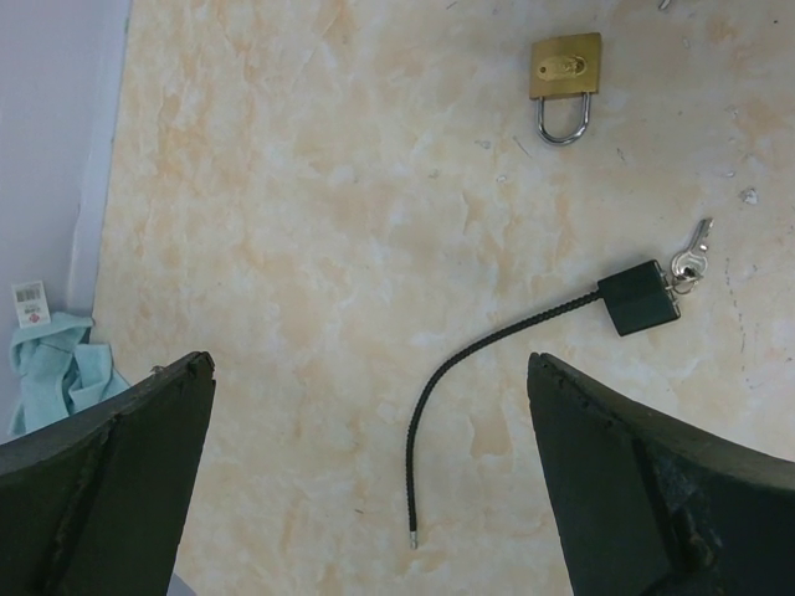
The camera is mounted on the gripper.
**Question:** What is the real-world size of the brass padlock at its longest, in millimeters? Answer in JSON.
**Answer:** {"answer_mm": 58}

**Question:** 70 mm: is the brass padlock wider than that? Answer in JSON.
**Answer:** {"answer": false}

